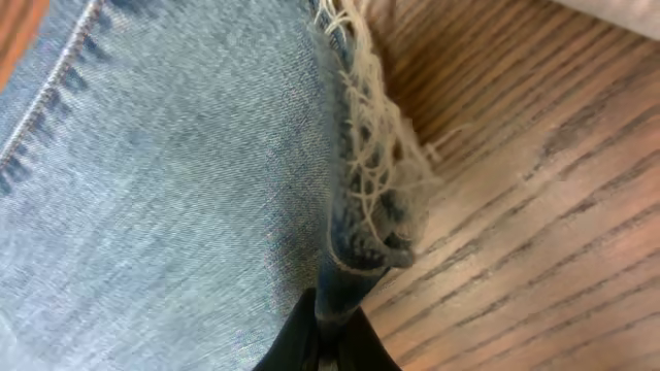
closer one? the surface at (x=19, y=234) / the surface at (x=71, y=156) The surface at (x=71, y=156)
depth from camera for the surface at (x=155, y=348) Around 6.0 inches
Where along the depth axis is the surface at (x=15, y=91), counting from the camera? Around 4.3 inches
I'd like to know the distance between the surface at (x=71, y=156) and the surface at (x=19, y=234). Around 2.2 inches
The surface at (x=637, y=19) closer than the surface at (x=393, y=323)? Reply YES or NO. YES
